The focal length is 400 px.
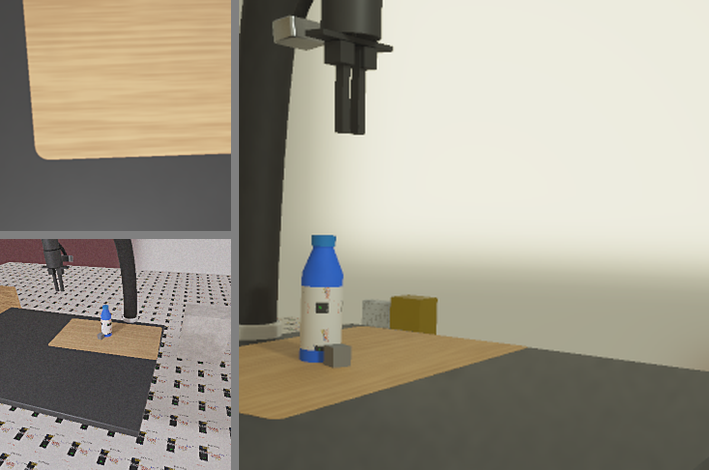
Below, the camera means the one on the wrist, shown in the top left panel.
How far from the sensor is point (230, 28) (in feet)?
1.120

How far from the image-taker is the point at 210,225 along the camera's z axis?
0.369m

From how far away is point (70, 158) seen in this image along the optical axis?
374 mm

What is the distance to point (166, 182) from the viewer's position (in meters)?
0.368

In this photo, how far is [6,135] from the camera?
37.7cm
